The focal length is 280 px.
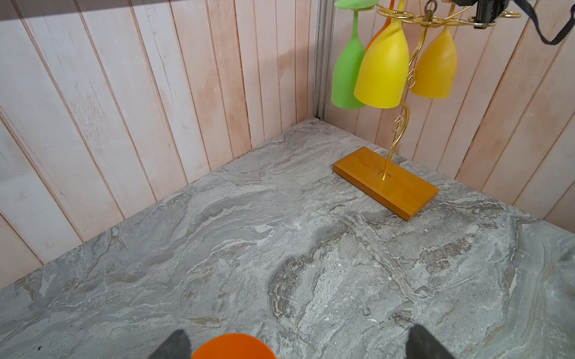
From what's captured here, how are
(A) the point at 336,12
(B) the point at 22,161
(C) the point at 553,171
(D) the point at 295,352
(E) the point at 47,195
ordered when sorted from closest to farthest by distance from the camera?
(D) the point at 295,352 → (B) the point at 22,161 → (E) the point at 47,195 → (C) the point at 553,171 → (A) the point at 336,12

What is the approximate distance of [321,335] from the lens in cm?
39.3

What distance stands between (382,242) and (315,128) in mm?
417

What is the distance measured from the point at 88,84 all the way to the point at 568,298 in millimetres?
850

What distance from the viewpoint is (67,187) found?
492mm

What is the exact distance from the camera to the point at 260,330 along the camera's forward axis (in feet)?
1.316

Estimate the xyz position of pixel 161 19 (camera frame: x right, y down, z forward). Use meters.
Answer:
(-0.222, -0.266, 0.505)

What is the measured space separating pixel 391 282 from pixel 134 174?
52.6cm

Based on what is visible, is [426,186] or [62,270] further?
[426,186]

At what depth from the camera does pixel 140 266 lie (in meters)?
0.483

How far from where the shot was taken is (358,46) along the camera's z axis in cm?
50.8

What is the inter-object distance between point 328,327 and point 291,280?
0.091 meters

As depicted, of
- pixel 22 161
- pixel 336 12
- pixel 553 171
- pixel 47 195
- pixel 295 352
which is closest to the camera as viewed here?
pixel 295 352

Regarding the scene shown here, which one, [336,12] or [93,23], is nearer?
[93,23]

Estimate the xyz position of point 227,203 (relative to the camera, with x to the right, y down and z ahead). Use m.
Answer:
(-0.126, 0.049, 0.593)

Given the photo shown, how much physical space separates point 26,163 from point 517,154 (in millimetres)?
941

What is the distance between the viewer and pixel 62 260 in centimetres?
49.2

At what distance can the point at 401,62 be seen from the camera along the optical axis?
16.97 inches

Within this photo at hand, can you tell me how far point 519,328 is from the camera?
1.301 feet

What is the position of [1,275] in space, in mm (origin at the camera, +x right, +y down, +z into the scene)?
(-470, 147, 467)

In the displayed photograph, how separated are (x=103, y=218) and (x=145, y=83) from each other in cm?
25.9

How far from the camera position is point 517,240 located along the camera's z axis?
1.699ft

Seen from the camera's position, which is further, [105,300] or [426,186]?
[426,186]
